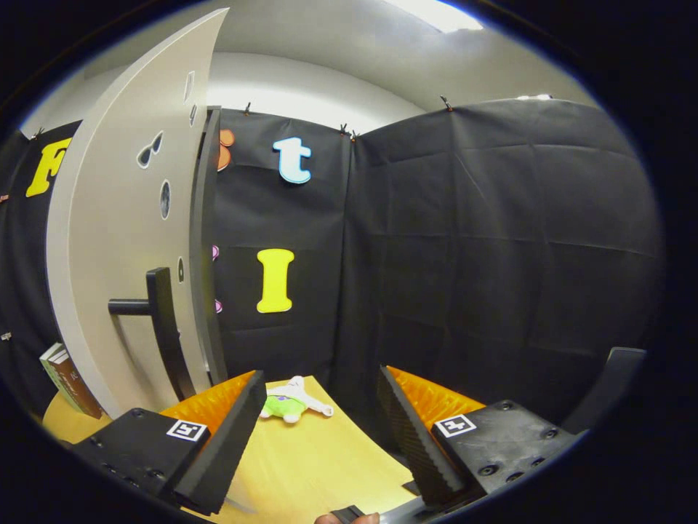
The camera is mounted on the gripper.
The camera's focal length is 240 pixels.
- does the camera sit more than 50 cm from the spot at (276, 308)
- Yes.
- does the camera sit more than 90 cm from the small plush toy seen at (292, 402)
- No.
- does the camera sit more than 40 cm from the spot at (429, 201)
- Yes.
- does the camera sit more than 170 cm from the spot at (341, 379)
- No.
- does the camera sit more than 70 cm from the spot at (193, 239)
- No.
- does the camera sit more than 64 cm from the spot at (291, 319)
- Yes.
